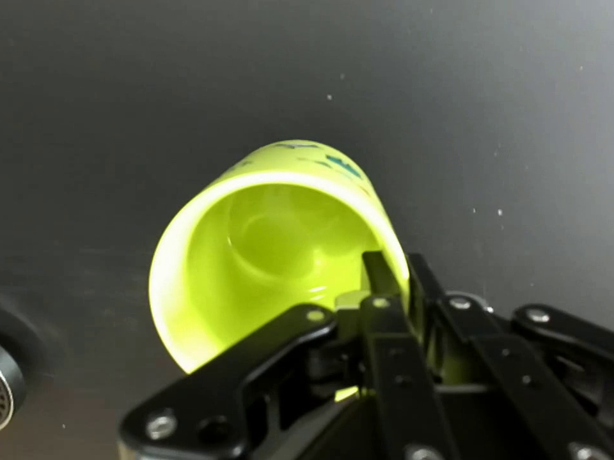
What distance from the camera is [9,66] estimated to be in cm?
28.2

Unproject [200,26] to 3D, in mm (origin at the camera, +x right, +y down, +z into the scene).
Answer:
(-58, -112, 259)

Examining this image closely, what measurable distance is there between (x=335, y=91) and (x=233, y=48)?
6.1 cm

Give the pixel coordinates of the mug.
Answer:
[173,281]

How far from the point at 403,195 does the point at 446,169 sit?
0.029 metres

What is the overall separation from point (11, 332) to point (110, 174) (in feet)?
0.547

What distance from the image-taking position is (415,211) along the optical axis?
0.283 m

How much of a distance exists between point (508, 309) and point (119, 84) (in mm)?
277

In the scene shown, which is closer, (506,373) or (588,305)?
(506,373)

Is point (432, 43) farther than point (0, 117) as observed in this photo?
No

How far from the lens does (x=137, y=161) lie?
0.966 feet

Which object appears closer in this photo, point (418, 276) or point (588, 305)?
point (418, 276)

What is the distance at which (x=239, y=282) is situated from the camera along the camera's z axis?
0.226m

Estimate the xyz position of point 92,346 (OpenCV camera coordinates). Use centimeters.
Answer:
(-16.3, 8.9, 35.9)

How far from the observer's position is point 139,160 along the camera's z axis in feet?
0.966

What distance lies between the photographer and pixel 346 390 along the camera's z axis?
4.99 inches

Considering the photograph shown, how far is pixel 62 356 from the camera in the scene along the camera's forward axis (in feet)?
1.204

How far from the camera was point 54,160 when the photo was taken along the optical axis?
0.991 ft
